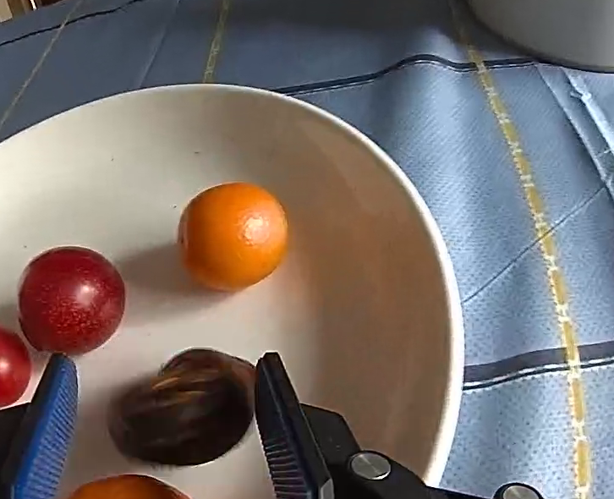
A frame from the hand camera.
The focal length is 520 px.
How far into the scene is the spot at (x=282, y=344), counting from the camera?
[a] 170 mm [b] 118 mm [c] 245 mm
a
How far is the spot at (x=282, y=344) from the spot at (x=480, y=260)?
[a] 79 mm [b] 143 mm
a
Judge whether the spot at (x=235, y=391) lies more than 200 mm away from the camera.
[a] Yes [b] No
b
Say the depth of the spot at (x=8, y=472).
[a] 16 mm [b] 33 mm [c] 68 mm
c
